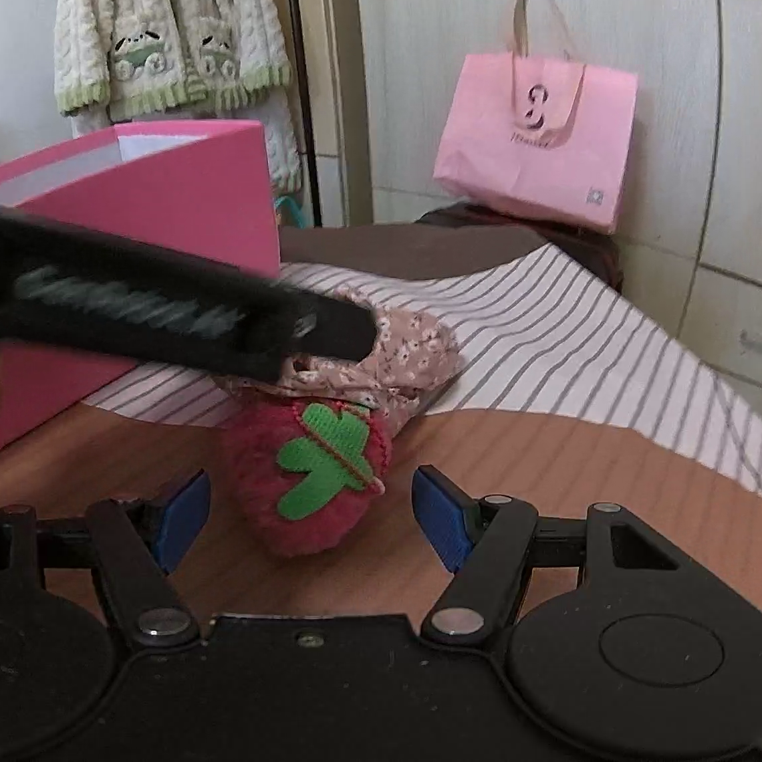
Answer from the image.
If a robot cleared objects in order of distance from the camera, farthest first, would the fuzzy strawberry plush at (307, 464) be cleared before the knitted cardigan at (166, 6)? no
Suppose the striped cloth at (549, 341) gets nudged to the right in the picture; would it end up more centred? no
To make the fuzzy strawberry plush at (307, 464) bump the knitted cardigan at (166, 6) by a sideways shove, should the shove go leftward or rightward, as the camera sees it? leftward
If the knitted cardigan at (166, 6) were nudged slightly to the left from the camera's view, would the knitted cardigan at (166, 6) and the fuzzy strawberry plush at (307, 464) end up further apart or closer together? further apart
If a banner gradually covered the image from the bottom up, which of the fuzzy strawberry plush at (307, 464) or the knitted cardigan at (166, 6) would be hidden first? the fuzzy strawberry plush
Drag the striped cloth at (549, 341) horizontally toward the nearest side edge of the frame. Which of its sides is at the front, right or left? right
